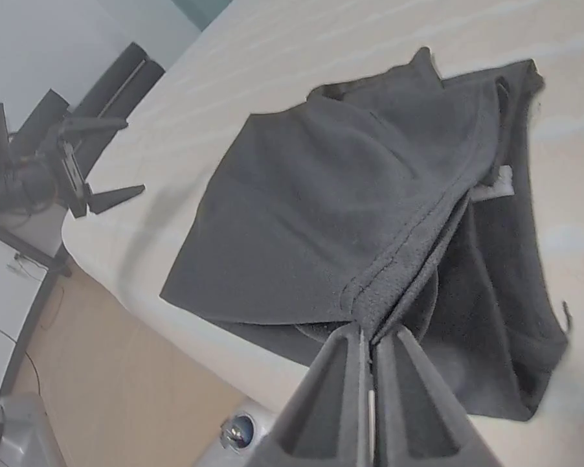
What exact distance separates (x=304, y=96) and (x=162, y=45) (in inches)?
94.77

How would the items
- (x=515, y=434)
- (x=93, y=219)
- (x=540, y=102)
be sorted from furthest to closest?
1. (x=93, y=219)
2. (x=540, y=102)
3. (x=515, y=434)

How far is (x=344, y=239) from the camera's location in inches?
8.15

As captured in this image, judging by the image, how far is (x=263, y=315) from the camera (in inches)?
9.23

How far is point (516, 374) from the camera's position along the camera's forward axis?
0.12m

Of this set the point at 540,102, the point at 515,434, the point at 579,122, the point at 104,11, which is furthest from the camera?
the point at 104,11

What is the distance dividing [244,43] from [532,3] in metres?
0.56

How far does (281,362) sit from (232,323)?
5.9 centimetres

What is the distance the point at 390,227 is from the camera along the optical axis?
187 millimetres

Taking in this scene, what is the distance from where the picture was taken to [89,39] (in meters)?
2.04

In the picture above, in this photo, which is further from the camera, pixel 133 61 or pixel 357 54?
pixel 133 61

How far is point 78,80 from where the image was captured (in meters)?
2.08

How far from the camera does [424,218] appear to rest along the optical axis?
0.17m

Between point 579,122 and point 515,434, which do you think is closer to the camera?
point 515,434

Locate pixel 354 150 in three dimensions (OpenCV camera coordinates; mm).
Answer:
(44, -59, 233)

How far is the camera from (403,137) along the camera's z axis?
0.692 feet

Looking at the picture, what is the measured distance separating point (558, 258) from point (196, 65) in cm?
87.1

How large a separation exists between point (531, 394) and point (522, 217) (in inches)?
3.52

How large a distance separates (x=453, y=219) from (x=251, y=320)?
0.500 ft

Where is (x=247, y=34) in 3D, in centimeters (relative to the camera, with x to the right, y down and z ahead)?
(-11.4, -42.5, 65.9)

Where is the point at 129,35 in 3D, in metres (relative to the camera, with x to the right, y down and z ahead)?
(-1.210, -1.303, 2.041)

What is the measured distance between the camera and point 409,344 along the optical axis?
82 millimetres

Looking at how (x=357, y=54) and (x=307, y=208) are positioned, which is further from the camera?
(x=357, y=54)
